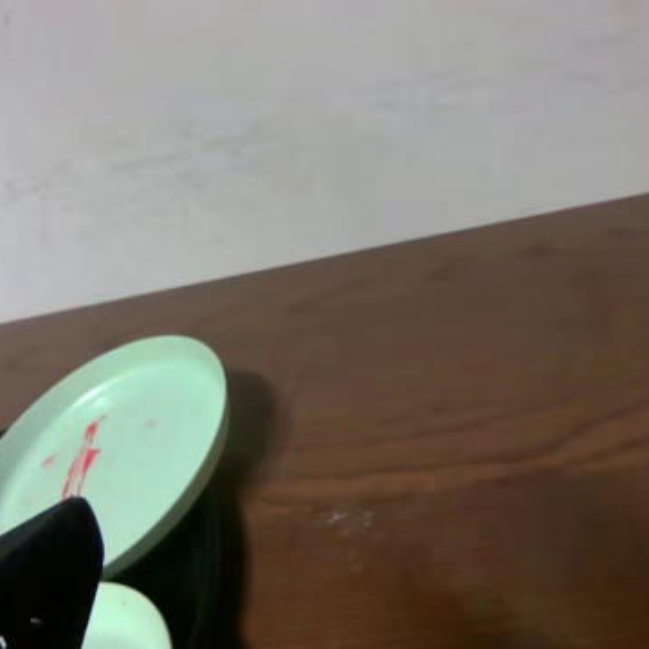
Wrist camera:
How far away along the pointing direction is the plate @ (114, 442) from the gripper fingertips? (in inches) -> approx. 9.6 inches
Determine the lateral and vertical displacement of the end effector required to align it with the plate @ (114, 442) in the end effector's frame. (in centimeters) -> left 17.1 centimeters, then down 16.0 centimeters
